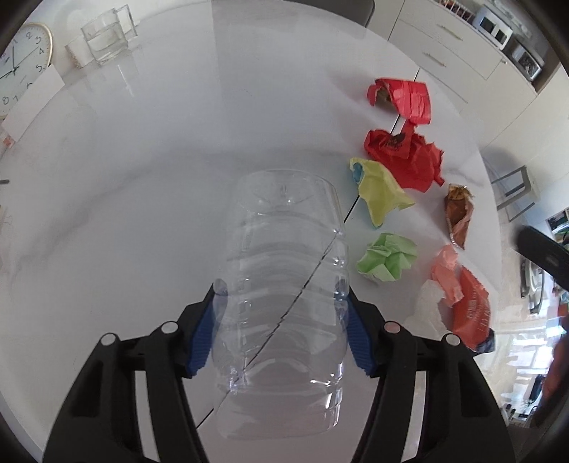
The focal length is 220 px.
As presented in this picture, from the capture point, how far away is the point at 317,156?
19.1cm

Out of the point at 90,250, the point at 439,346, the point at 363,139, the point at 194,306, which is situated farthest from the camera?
the point at 363,139

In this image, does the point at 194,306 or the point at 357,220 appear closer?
the point at 194,306

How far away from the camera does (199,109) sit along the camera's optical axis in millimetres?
199

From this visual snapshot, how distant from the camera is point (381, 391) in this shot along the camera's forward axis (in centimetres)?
4.9

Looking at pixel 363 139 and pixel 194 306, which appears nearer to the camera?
pixel 194 306

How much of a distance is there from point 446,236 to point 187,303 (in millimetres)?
245

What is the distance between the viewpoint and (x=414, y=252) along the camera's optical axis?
0.465 feet

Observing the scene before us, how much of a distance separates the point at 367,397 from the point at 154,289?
0.19 meters

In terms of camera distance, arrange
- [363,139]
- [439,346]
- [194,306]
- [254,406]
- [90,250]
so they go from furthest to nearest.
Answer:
[363,139] > [90,250] > [254,406] > [194,306] > [439,346]

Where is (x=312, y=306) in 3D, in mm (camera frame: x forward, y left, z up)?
(98, -13, -35)

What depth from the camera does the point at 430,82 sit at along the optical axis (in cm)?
28.6

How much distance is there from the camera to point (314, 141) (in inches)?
7.71

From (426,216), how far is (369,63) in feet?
0.90

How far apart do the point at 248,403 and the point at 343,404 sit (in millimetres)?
75

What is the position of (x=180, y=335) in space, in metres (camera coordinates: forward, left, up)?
(0.070, 0.039, -0.039)

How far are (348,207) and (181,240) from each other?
138mm

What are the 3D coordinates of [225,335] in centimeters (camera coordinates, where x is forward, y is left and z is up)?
(9.2, 2.8, -4.9)

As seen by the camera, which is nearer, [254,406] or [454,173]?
[254,406]

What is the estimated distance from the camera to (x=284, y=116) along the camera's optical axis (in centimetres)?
20.3

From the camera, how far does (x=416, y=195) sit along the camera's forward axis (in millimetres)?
191

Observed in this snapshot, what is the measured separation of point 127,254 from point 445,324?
0.926ft

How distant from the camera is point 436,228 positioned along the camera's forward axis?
18.3cm
